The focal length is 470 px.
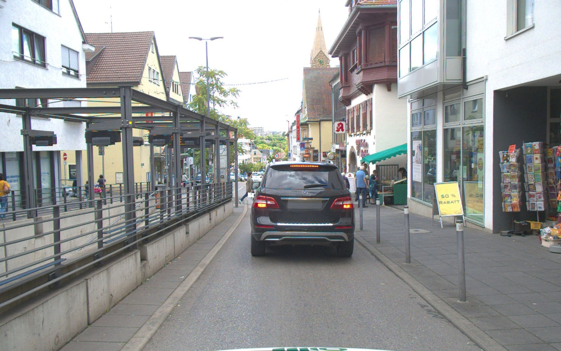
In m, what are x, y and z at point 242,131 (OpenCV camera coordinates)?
(-2.35, -2.15, 25.93)

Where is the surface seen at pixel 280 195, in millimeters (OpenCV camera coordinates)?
(-74, 371, 8004)

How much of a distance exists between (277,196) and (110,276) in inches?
137

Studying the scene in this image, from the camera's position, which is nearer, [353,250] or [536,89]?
[353,250]

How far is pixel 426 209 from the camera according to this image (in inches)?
617

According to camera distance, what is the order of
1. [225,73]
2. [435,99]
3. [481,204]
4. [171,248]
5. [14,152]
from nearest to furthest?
[171,248]
[481,204]
[435,99]
[14,152]
[225,73]

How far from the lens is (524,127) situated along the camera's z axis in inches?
418

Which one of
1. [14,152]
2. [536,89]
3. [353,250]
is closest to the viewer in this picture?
[353,250]

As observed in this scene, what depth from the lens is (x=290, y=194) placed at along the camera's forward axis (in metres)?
8.05

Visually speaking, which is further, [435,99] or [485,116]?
[435,99]

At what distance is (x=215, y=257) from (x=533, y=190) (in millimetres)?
6979

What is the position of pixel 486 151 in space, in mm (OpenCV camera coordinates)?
(4679, -472, 10984)

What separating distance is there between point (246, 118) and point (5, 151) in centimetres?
1216

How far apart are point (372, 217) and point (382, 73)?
365 inches

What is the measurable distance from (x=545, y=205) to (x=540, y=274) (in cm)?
407

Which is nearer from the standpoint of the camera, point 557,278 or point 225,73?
point 557,278

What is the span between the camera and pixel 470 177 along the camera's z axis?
1222 centimetres

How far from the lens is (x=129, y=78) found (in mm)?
39615

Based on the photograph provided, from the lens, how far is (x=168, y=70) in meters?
52.3

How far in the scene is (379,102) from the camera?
23214mm

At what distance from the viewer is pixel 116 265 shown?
17.4ft

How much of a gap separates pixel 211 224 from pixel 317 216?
199 inches

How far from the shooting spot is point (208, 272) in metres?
7.32
